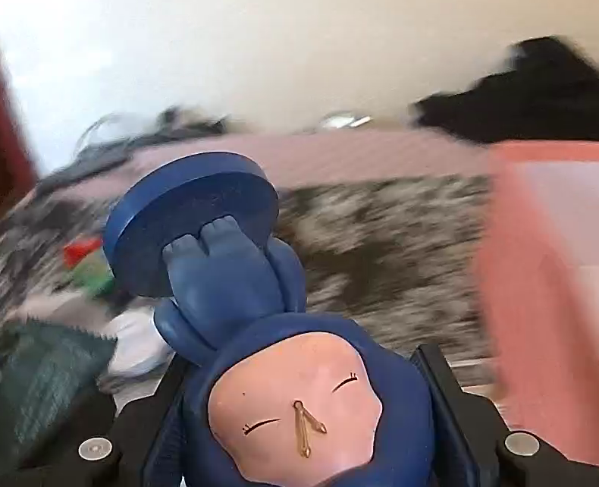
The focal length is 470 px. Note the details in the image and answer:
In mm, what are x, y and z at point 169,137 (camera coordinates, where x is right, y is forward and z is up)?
(-212, 724, 171)

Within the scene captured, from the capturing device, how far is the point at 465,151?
0.553 metres

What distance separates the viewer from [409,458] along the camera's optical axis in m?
0.079

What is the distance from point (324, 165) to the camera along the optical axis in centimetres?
57.0

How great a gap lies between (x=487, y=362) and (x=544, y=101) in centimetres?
40.7

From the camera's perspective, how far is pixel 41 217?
572 mm

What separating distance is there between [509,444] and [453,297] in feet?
1.020

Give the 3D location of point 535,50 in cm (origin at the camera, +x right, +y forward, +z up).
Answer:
(33.5, 56.1, 27.4)

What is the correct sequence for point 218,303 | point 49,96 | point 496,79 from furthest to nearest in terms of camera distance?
point 49,96 > point 496,79 > point 218,303

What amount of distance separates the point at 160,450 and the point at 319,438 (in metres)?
0.030

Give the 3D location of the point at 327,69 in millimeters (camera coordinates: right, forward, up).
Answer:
(41, 669, 263)

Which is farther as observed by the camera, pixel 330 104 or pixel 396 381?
pixel 330 104

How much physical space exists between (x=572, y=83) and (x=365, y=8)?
31.0 centimetres

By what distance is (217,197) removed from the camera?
0.384 feet

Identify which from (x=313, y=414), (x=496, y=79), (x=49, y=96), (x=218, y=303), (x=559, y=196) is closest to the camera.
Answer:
(x=313, y=414)

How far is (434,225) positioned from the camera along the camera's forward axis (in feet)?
1.460

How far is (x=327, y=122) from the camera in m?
0.697

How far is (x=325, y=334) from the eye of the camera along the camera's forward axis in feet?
0.302

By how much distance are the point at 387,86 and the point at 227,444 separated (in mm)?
659

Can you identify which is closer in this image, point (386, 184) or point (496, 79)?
point (386, 184)

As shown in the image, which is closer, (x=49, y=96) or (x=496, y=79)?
(x=496, y=79)

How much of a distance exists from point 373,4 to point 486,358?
504mm

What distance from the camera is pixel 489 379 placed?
11.88 inches
